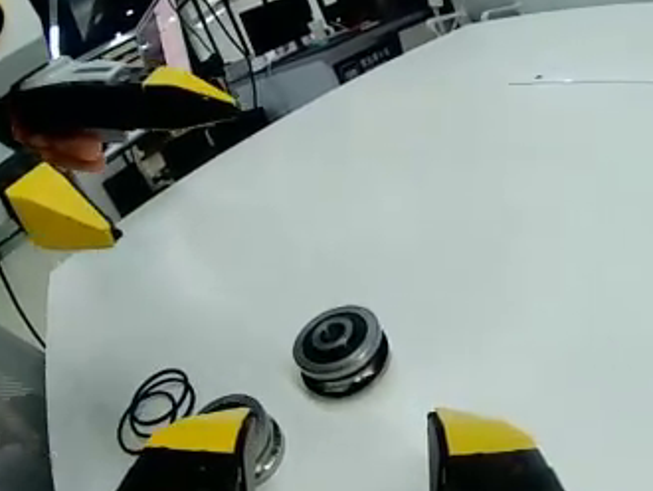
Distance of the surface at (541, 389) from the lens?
5.4 inches
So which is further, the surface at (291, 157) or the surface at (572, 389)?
the surface at (291, 157)
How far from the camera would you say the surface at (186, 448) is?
3.4 inches
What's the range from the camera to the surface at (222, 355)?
9.2 inches
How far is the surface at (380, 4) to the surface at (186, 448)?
106.6 inches
